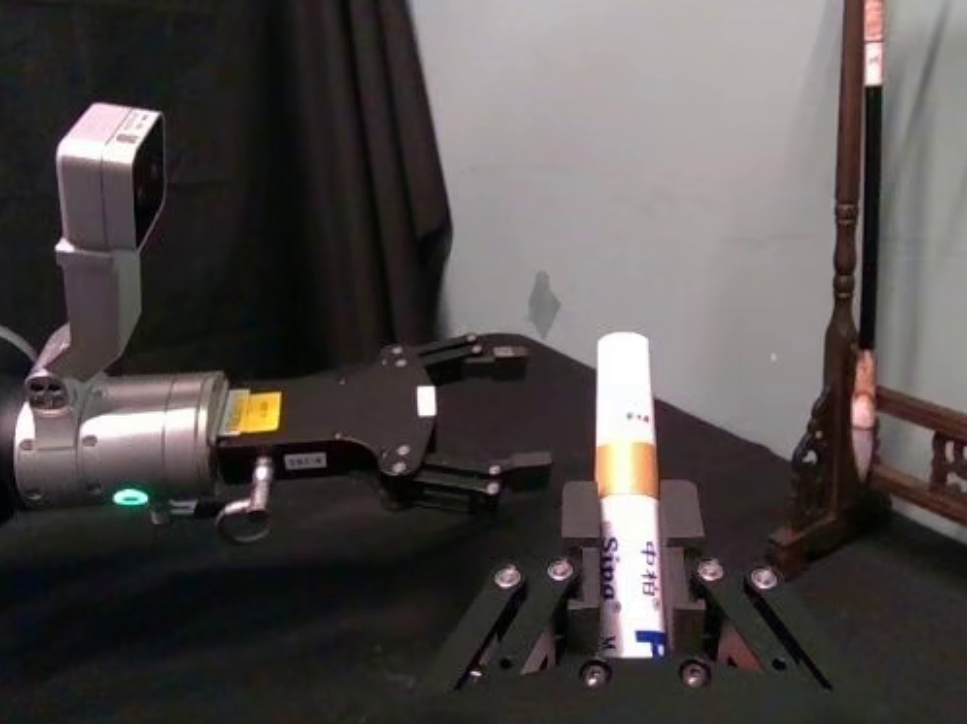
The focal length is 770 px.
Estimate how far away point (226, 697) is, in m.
0.358
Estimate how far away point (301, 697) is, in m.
0.355
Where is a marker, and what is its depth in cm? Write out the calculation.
Location: (626, 453)
Endpoints: (599, 496), (657, 494)
Size in pixels = √((657 − 599)² + (496 − 494)²) = 58 px
Physical size ≈ 1.2 cm
Distance from the camera = focal length × physical size / size in pixels = 770 × 1.2 / 58 = 15.9 cm
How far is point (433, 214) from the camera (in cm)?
99.5
